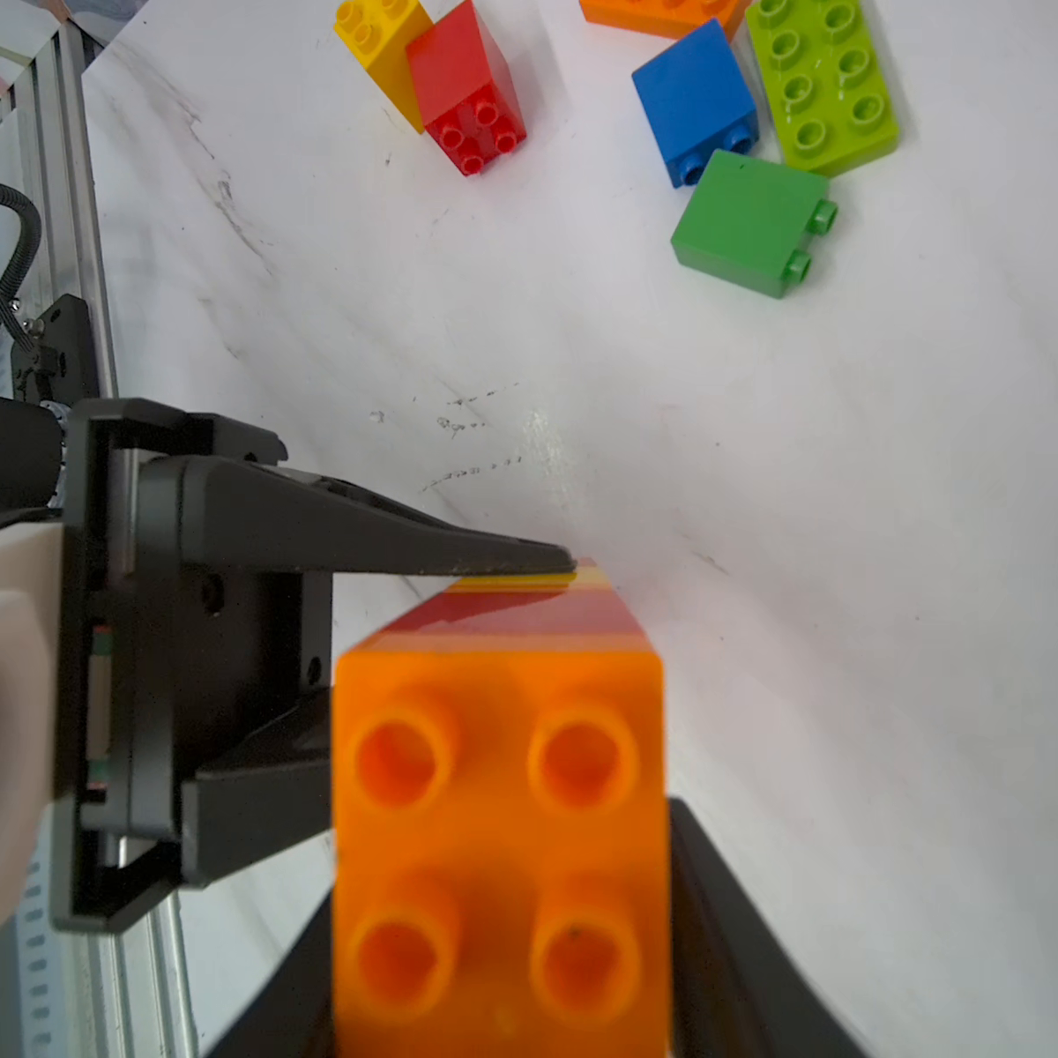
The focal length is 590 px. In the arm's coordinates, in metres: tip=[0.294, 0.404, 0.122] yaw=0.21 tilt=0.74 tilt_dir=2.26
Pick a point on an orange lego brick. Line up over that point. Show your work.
Orange lego brick: at (499, 773)
Spot straight below the gripper: (539, 844)
Gap right in the image ≈ 0.012 m (as if seen from straight overhead; perspective puts the point's pixel left of the landing spot)
Gap up in the image ≈ 0.019 m
Image right, in the arm's axes = (cos(yaw), sin(yaw)) = (cos(0.21), sin(0.21)) = (0.978, 0.208)
Image up, in the arm's axes = (-sin(yaw), cos(yaw)) = (-0.208, 0.978)
Move = gap right × image right + gap up × image up = 0.012 × (0.978, 0.208) + 0.019 × (-0.208, 0.978) = (0.008, 0.021) m
New position = tip + move = (0.294, 0.404) + (0.008, 0.021) = (0.302, 0.425) m
Length of the move = √(0.008² + 0.021²) = 0.022 m
Lined up to begin with (within 0.02 m)? 0.022 ≥ 0.02, so no
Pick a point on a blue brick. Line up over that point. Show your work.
Blue brick: at (699, 108)
Spot straight below the gripper: (539, 844)
Gap right in the image ≈ 0.022 m
Gap up in the image ≈ 0.190 m
Image right, in the arm's axes = (cos(yaw), sin(yaw)) = (cos(0.21), sin(0.21)) = (0.978, 0.208)
Image up, in the arm's axes = (-sin(yaw), cos(yaw)) = (-0.208, 0.978)
Move = gap right × image right + gap up × image up = 0.022 × (0.978, 0.208) + 0.190 × (-0.208, 0.978) = (-0.018, 0.190) m
New position = tip + move = (0.294, 0.404) + (-0.018, 0.190) = (0.276, 0.594) m
Length of the move = √((-0.018)² + 0.190²) = 0.191 m
Lined up to begin with (within 0.02 m)? 0.191 ≥ 0.02, so no
